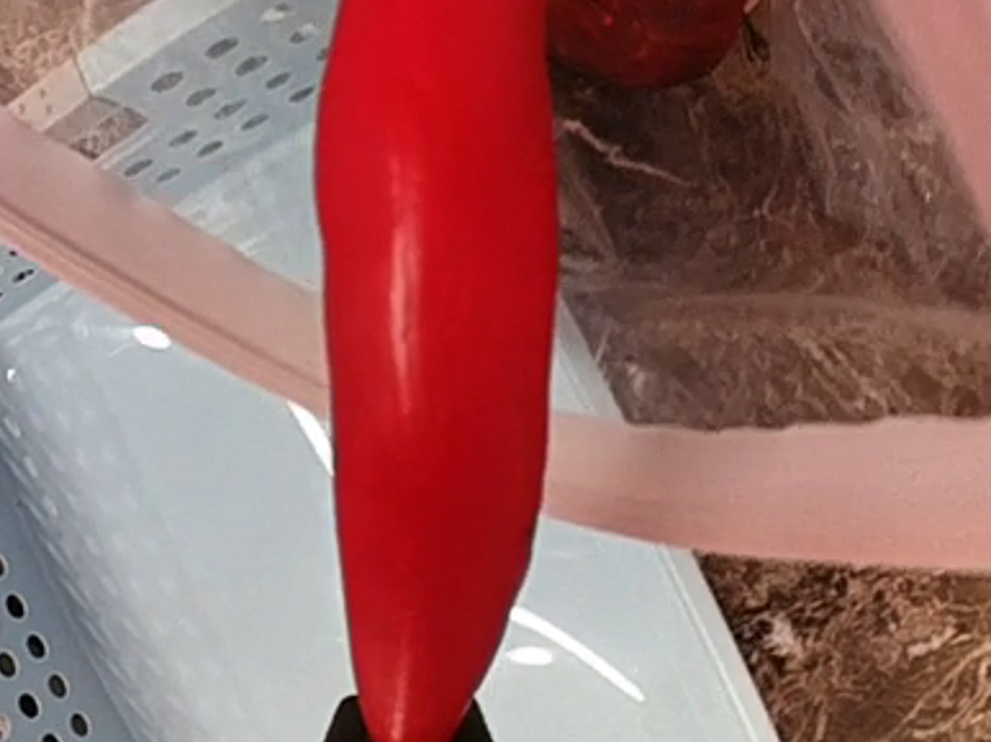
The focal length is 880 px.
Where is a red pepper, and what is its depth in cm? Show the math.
Pixel: (437, 134)
Edge pixels: (325, 237), (556, 242)
Size in the image = √((556 − 325)² + (242 − 237)²) = 231 px
Physical size ≈ 1.9 cm
Distance from the camera = focal length × physical size ÷ size in the image = 880 × 1.9 ÷ 231 = 7.2 cm
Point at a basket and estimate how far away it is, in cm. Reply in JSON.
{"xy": [73, 525], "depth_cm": 27.0}
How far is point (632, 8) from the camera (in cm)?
14.8
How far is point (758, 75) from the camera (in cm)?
22.2
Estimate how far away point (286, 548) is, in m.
0.25
